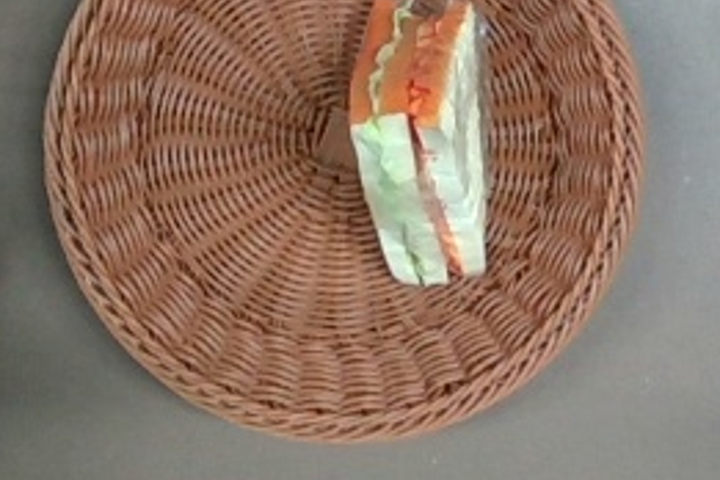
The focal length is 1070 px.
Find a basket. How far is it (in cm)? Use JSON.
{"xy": [208, 202], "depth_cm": 56.0}
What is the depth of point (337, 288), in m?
0.567
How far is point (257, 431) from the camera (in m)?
0.583
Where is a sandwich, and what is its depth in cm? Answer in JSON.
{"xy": [415, 84], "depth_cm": 46.6}
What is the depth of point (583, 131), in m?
0.547
